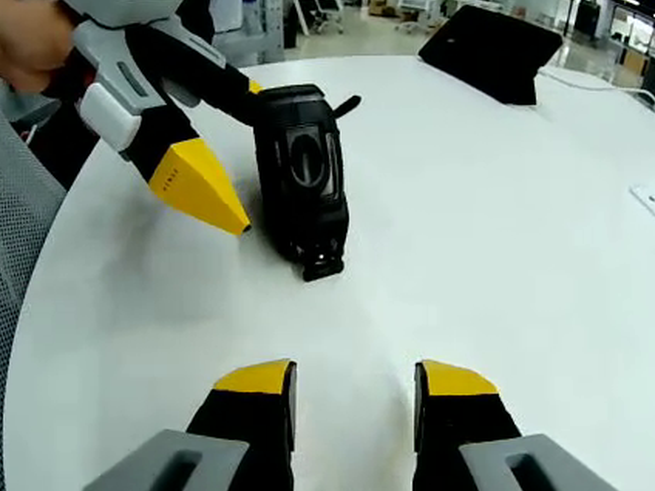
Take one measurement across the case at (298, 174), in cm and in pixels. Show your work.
Real span ≈ 10.2 cm
Endpoints: (291, 260), (307, 84)
Apparent span = √((307 − 291)² + (260 − 84)²) = 177 px
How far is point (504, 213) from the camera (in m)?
0.237
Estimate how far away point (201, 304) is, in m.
0.164
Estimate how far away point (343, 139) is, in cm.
30.8
